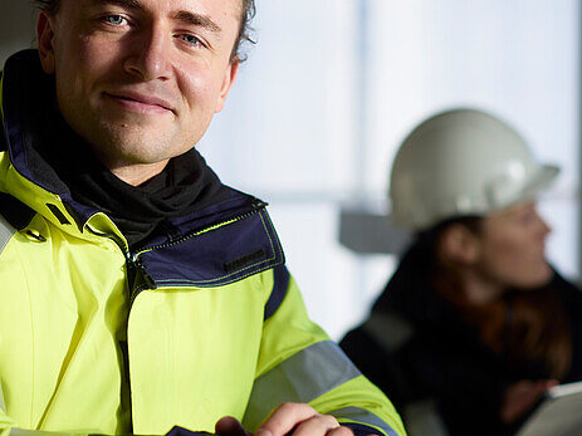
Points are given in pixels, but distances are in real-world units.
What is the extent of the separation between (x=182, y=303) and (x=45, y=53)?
16.3 inches

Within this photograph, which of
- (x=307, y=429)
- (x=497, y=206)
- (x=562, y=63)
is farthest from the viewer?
(x=562, y=63)

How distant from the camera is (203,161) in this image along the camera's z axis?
144cm

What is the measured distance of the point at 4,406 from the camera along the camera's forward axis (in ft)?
3.81

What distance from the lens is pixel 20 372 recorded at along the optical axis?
117 cm

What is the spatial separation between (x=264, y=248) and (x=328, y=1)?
2.74 metres

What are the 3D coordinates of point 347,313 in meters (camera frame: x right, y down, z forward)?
(0.20, 0.34, 4.01)

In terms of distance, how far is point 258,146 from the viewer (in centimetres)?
403

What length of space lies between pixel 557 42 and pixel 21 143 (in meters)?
2.89

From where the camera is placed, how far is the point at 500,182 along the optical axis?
115 inches

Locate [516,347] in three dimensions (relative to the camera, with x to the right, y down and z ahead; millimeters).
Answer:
(519, 299, 2623)

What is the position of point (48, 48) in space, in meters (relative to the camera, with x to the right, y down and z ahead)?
(-0.32, -0.22, 1.48)

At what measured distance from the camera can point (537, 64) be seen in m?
3.81

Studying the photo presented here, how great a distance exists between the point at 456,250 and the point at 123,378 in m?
1.63

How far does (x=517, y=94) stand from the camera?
381cm

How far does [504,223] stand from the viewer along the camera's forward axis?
110 inches

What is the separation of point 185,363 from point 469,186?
1737mm

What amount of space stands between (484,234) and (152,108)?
1.57 meters

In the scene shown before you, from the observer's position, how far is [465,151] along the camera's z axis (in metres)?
2.95

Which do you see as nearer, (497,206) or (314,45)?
(497,206)

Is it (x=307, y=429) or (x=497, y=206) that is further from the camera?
(x=497, y=206)

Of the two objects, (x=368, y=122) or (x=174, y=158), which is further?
(x=368, y=122)

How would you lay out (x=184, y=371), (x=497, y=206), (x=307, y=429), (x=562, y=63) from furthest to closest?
(x=562, y=63) → (x=497, y=206) → (x=184, y=371) → (x=307, y=429)
